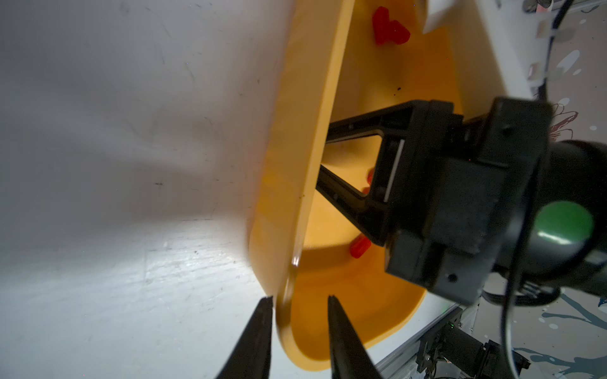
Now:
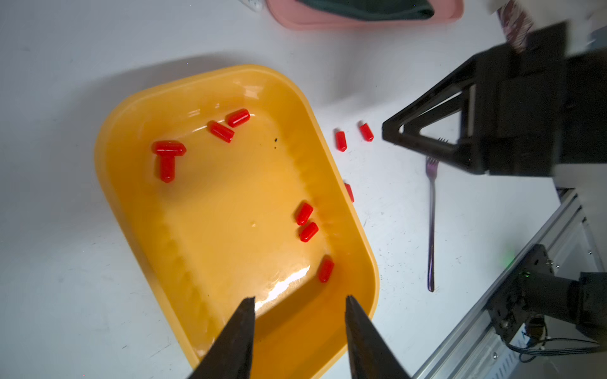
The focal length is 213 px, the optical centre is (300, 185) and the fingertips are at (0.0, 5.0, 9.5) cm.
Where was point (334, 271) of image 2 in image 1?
[367, 252]
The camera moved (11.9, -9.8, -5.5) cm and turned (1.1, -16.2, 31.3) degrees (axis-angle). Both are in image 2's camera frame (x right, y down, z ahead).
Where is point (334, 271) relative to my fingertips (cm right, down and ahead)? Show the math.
Match in image 1: (367, 252)
Lens distortion: small
Corrected for the turn = (367, 252) rotated by (-1.1, 16.2, -31.3) degrees = (472, 198)
Shift in x = 472 − 334 = 138 px
Pixels from centre = 472 − 300 = 172 px
Depth = (focal length × move right − pixels from centre × move ahead) / shift = (213 × 11.9 − 172 × (-5.5)) / 138 = (2534.7 − (-946)) / 138 = 3480.7 / 138 = 25.2 cm
Right of the camera ≈ 4.1 cm
Down from the camera ≈ 9.6 cm
Offset = (right, down, depth) − fingertips = (4.1, 9.6, 25.2) − (0.0, 5.0, 9.5) = (4.1, 4.6, 15.7) cm
Between the fingers? no
